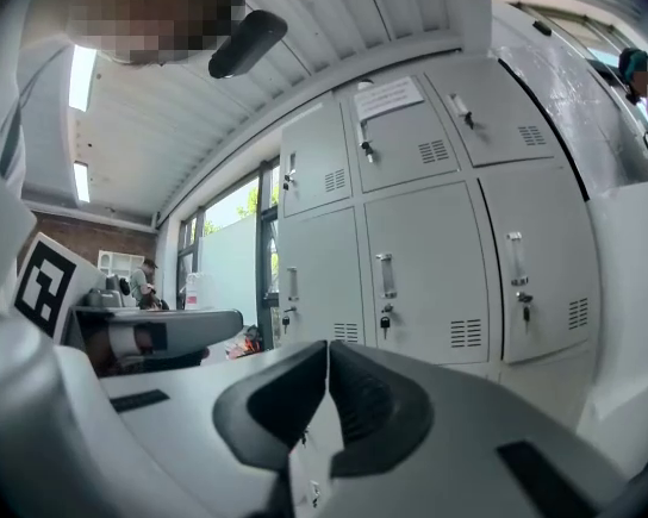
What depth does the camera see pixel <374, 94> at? 48 cm
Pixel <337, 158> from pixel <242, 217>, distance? 193 cm
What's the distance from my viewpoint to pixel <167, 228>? 289 cm
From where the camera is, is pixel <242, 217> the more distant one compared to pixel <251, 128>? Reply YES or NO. YES
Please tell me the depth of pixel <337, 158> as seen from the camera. 53 cm
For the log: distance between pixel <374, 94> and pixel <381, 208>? 46 cm
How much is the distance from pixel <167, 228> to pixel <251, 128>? 282 cm
